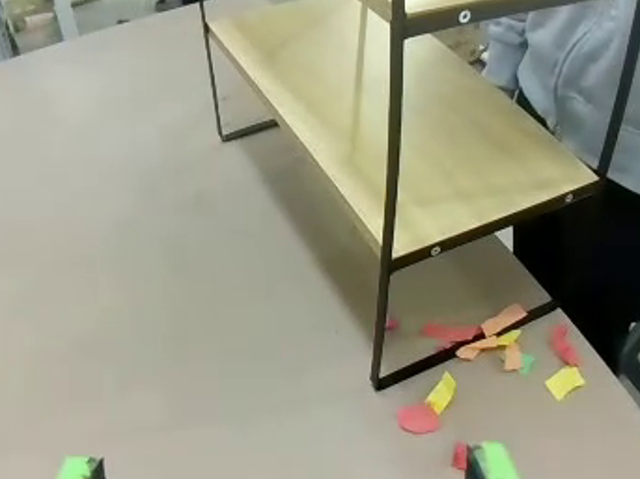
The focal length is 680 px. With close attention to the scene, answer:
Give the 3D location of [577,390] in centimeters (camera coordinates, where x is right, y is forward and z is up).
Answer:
(21.5, 52.8, -12.1)

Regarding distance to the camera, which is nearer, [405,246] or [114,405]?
[405,246]

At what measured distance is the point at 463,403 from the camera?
53.4 centimetres

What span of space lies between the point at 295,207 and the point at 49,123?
1.370 ft

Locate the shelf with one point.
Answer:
(398, 41)

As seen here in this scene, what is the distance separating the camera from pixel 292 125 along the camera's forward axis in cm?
54.7

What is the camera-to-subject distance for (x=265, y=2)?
106.6 cm

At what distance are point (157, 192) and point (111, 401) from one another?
0.899 ft

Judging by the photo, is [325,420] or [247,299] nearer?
[325,420]

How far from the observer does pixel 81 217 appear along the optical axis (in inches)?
29.39

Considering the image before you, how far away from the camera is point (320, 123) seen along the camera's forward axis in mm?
546

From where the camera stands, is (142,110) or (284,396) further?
(142,110)

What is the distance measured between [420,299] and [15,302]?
1.356 ft

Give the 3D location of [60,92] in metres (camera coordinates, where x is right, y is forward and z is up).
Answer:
(-0.382, 0.951, 0.224)

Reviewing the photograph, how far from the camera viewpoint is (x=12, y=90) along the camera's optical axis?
983mm

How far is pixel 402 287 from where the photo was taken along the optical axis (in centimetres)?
62.6

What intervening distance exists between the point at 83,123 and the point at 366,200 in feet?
1.817

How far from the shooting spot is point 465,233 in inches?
17.67
